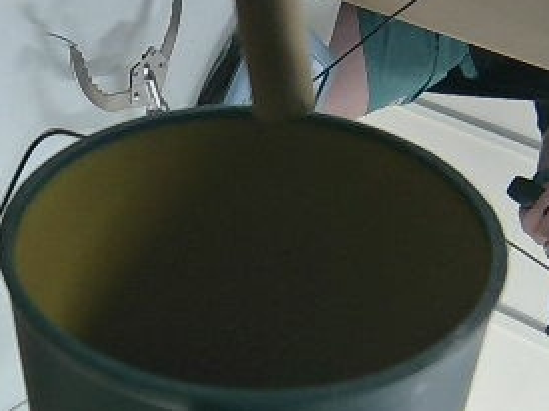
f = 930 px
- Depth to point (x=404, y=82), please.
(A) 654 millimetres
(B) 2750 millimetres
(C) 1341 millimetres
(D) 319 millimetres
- C
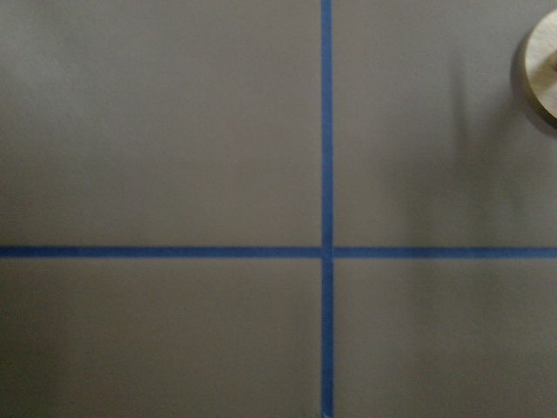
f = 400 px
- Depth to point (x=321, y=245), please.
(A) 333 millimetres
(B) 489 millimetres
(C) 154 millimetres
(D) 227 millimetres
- A
